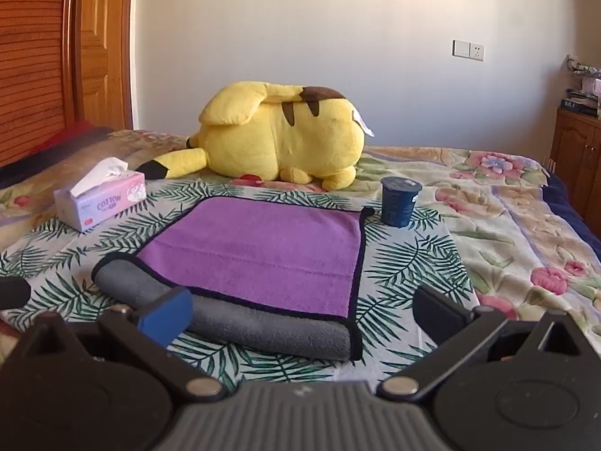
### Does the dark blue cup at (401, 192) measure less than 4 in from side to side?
yes

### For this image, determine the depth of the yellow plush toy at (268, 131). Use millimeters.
roughly 685 mm

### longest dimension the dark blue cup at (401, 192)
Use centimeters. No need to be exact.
roughly 8 cm

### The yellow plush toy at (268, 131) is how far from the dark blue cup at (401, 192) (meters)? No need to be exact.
roughly 0.33 m

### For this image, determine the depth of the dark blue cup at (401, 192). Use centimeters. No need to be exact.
roughly 48 cm

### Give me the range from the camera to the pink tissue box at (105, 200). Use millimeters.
roughly 456 mm

